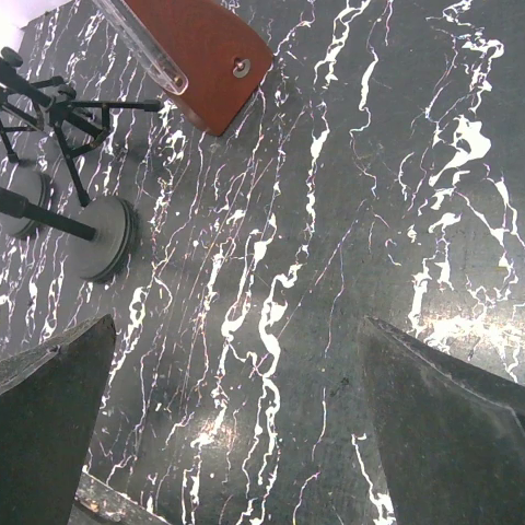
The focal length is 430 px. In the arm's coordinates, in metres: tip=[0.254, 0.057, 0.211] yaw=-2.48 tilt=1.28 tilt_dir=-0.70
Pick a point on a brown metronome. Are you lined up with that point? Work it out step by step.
Brown metronome: pixel (199, 51)
Going straight down, the gripper lands at: (391, 375)
Offset right in the image ≈ -0.120 m
Offset up in the image ≈ 0.297 m
Image right, in the arm's axes = (cos(yaw), sin(yaw)) = (cos(-2.48), sin(-2.48)) = (-0.789, -0.614)
Image up, in the arm's axes = (-sin(yaw), cos(yaw)) = (0.614, -0.789)
Move = offset right × image right + offset up × image up = -0.120 × (-0.789, -0.614) + 0.297 × (0.614, -0.789) = (0.277, -0.161) m
Target = tip + move = (0.254, 0.057) + (0.277, -0.161) = (0.531, -0.104) m
Distance to move = √(0.277² + (-0.161)²) = 0.320 m
Lined up (within 0.02 m)? 0.320 ≥ 0.02, so no
